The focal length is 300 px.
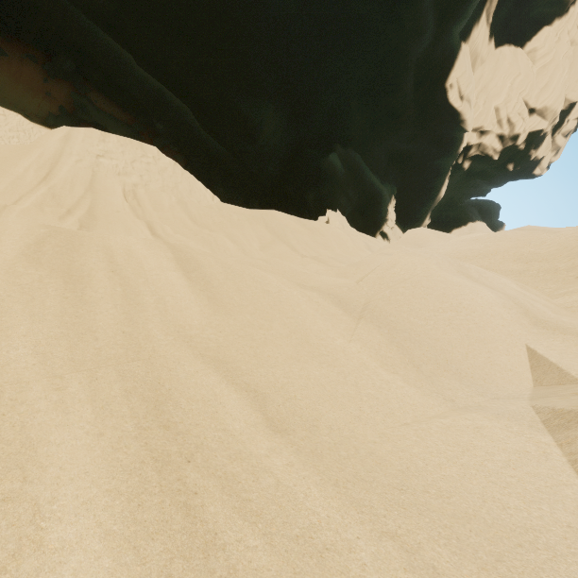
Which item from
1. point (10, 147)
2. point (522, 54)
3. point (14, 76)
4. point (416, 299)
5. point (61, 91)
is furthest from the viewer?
point (522, 54)

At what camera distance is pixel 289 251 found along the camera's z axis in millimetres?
9592

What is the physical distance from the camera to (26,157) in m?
9.53

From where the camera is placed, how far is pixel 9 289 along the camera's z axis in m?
2.60

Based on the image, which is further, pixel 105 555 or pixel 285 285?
pixel 285 285

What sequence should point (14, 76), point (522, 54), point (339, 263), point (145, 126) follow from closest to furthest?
point (339, 263), point (14, 76), point (145, 126), point (522, 54)

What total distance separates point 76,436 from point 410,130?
43.1 metres

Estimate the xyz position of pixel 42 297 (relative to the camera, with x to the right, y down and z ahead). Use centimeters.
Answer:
(-211, 7, 257)

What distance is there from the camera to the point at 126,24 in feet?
61.4

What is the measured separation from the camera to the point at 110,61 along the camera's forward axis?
72.4 ft

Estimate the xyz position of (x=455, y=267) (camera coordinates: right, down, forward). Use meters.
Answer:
(2.25, -0.29, 4.11)

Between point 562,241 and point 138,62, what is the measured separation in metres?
25.5

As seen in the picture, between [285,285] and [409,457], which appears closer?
[409,457]

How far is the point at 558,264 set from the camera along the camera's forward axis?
4739mm

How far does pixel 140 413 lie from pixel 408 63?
37.3 m

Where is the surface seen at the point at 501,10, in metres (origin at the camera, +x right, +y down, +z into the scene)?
(28.60, -37.40, 40.34)

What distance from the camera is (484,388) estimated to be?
2.55 m

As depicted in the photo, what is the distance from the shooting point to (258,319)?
292 cm

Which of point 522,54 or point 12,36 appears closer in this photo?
point 12,36

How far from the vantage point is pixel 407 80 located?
30183 millimetres

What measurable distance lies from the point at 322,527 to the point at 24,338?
7.55 feet

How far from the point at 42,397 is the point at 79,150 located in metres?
12.4

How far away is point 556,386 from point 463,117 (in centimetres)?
4402
